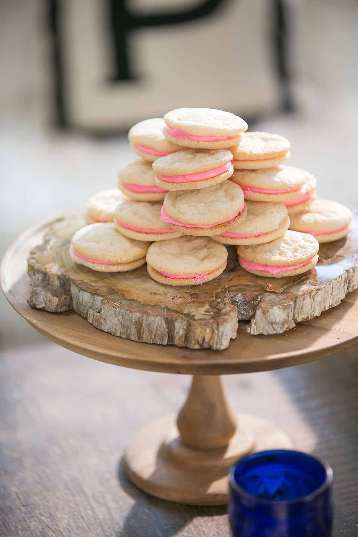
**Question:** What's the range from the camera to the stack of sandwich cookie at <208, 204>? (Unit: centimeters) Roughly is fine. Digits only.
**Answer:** 68

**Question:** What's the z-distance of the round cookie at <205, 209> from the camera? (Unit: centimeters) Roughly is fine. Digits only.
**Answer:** 67

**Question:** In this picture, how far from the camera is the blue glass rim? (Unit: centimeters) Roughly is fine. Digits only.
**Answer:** 56

